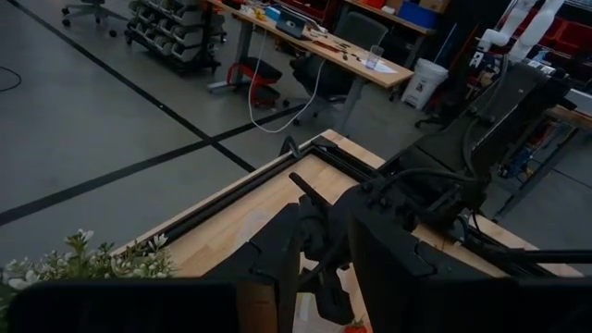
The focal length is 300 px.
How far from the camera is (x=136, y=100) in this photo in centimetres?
260.0

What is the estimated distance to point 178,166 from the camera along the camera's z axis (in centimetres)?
209.1

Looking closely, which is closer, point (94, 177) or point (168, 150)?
point (94, 177)

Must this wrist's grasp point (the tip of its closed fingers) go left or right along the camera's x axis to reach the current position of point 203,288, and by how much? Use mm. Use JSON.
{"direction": "left", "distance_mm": 21}

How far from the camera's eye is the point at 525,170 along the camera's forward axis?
3.350 m

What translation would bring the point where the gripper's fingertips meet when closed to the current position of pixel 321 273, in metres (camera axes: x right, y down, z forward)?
(0.018, 0.107, 0.253)

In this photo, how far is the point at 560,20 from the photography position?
150.38 inches

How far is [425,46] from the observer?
5.090m

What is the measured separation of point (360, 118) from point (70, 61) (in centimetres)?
308.4

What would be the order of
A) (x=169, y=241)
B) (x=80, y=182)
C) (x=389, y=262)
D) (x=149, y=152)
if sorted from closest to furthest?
1. (x=389, y=262)
2. (x=169, y=241)
3. (x=80, y=182)
4. (x=149, y=152)

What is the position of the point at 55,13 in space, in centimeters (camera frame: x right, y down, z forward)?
(-295.6, -190.0, 360.9)

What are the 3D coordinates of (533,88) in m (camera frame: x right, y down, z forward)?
(0.296, -0.102, 0.372)

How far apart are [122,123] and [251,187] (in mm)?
2105

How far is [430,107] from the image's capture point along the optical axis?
453.2cm

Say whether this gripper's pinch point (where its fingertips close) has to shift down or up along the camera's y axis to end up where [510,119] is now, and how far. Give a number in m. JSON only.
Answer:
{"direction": "up", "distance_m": 0.082}

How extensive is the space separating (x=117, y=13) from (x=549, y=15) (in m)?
4.524

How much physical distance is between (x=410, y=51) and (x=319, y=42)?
3008 mm

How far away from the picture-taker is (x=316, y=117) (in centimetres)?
341.4

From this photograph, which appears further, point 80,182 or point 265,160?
point 265,160

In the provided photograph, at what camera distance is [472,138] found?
14.24 inches

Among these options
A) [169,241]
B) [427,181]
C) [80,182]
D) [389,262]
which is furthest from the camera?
[80,182]

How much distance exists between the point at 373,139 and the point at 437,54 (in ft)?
9.107

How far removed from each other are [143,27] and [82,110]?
5.568 feet

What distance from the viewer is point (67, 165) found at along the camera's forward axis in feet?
5.918

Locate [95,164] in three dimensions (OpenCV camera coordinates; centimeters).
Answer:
(-127.4, -3.3, 187.1)

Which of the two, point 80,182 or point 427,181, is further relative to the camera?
point 80,182

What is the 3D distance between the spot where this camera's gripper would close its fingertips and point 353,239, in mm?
15
